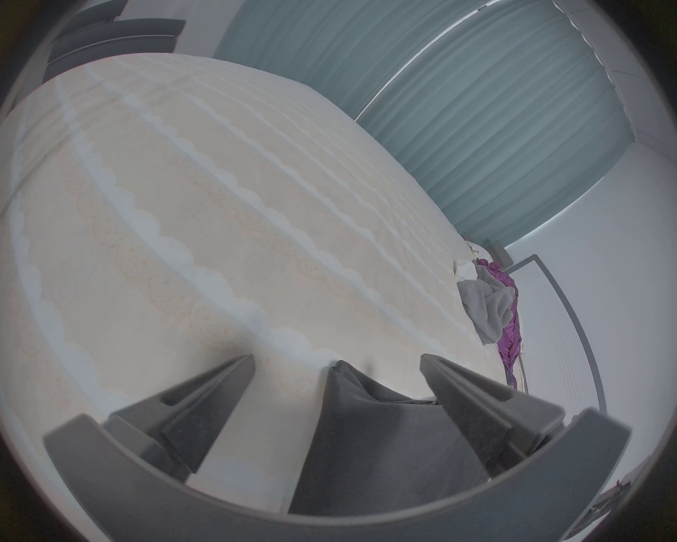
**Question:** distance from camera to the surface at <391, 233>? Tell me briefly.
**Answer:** The surface at <391, 233> is at a depth of 27.4 centimeters.

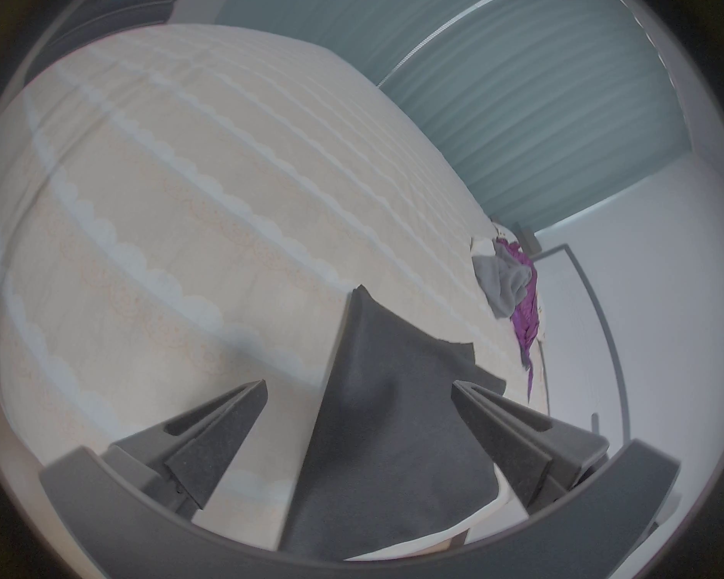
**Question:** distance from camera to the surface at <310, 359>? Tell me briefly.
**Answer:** The surface at <310, 359> is at a depth of 12.7 centimeters.

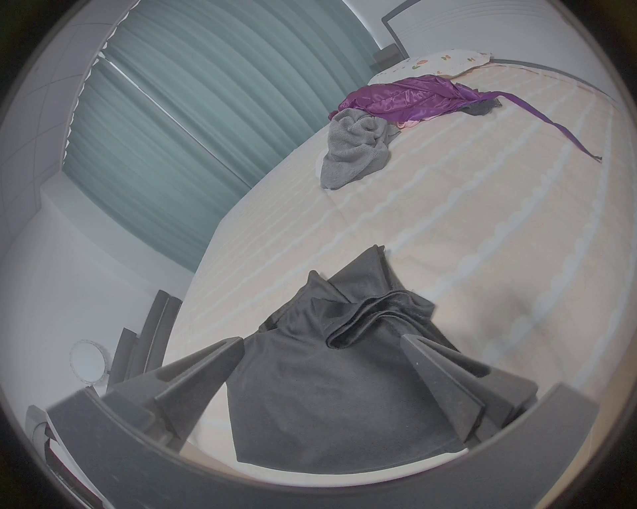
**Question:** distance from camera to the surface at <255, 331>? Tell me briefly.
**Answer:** The surface at <255, 331> is at a depth of 27.8 centimeters.

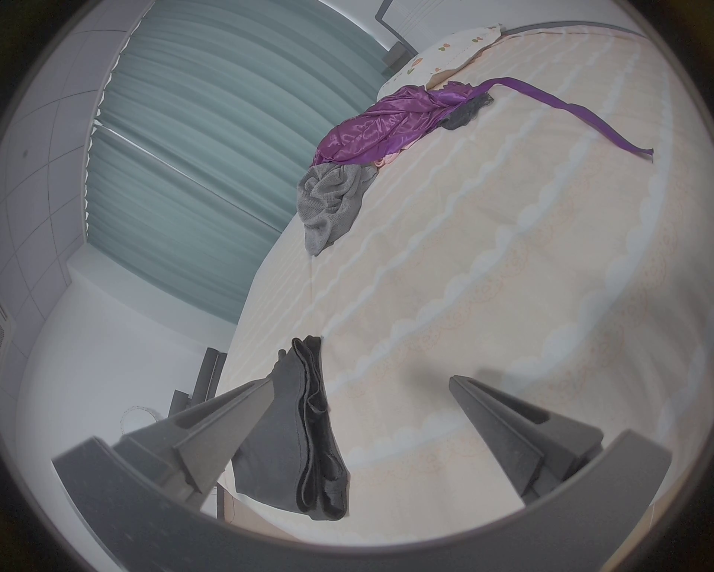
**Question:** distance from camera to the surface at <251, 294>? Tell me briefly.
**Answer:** The surface at <251, 294> is at a depth of 118.6 centimeters.

